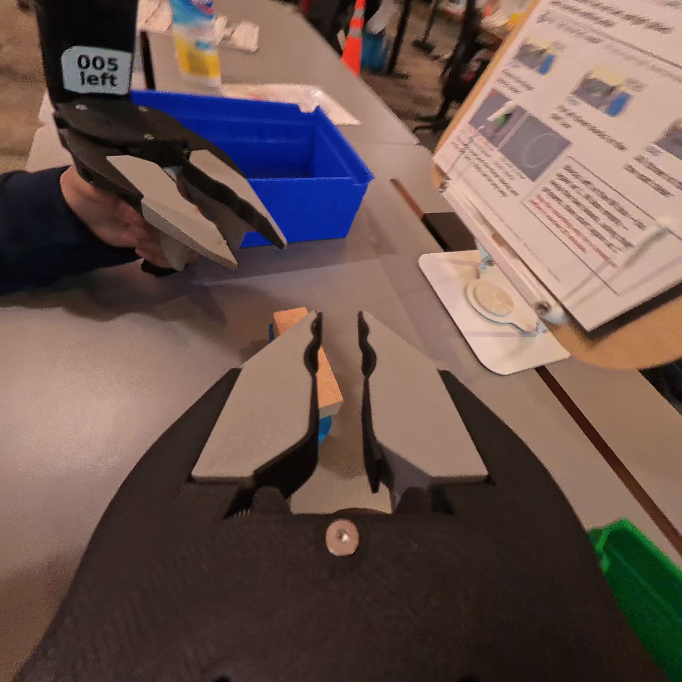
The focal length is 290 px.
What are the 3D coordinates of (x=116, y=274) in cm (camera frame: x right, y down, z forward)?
(-26.3, -7.8, 33.5)

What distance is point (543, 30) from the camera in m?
0.271

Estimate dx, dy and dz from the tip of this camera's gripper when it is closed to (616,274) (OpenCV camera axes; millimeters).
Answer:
(220, -39, 76)

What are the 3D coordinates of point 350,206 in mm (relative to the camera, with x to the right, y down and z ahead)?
(13, -189, 403)

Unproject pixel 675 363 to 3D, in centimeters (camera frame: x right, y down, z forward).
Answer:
(177.5, 11.8, 152.0)

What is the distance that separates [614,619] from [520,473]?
2.4 centimetres

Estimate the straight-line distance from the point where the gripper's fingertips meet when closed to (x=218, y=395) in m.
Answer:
0.083

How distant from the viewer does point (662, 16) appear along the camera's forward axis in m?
0.208

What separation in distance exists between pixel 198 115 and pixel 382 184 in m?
0.332

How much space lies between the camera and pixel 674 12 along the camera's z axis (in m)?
0.203

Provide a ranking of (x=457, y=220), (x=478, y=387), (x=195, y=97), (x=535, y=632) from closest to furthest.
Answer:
(x=535, y=632), (x=478, y=387), (x=195, y=97), (x=457, y=220)

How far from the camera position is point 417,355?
10.1 centimetres

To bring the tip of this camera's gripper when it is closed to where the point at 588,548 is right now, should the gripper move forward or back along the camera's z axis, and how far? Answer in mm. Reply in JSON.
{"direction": "back", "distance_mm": 101}

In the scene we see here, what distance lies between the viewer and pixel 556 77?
26.3 cm

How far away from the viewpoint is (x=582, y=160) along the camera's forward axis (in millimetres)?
247

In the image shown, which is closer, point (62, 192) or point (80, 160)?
point (80, 160)

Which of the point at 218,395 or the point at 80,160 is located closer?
the point at 218,395

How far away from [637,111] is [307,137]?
1.410 feet

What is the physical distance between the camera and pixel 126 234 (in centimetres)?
25.3

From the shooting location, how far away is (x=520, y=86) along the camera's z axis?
28.9 centimetres

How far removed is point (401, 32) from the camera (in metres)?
3.318

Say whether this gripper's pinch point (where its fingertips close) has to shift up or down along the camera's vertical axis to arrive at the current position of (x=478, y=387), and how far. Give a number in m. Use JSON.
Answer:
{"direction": "down", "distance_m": 0.072}

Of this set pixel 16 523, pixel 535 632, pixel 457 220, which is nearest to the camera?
pixel 535 632

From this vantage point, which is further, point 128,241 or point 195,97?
point 195,97

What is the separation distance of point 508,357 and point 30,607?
0.490m

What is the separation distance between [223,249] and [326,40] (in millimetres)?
2297

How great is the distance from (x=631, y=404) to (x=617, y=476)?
12.2 cm
